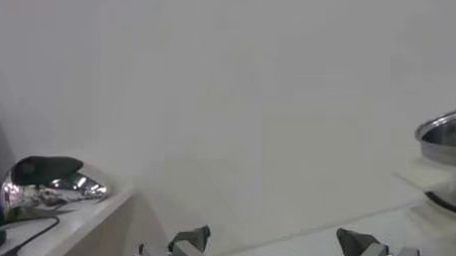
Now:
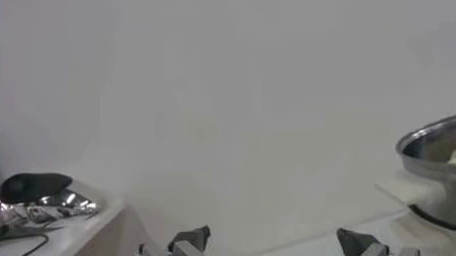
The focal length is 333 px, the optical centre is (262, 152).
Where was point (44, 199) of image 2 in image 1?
[55, 182]
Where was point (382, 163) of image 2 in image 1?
[396, 154]
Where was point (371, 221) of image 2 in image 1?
[385, 211]
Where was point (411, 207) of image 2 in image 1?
[428, 194]
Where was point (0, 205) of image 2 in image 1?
[12, 187]
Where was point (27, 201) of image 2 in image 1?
[38, 183]
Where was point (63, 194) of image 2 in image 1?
[74, 177]
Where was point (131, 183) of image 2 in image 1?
[141, 169]
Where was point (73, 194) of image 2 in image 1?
[83, 177]
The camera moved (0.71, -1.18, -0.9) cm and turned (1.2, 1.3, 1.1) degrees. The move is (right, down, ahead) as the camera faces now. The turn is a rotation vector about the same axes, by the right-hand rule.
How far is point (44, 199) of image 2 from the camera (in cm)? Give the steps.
Match in image 1: (55, 182)
Lens distortion: small
With the camera's turn undone = (55, 182) rotated by (-1.2, -1.3, -1.1) degrees = (45, 194)
Disparity in y = 194 - 199 = -5 px, too small to triangulate
Estimated depth ≈ 62.2 cm
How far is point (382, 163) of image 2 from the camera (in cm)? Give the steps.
Match in image 1: (396, 154)
Lens distortion: small
With the camera's turn undone = (396, 154) rotated by (-1.2, -1.3, -1.1) degrees = (387, 158)
Disparity in x = 387 - 382 = 5 px, too small to triangulate
Estimated depth ≈ 72.8 cm
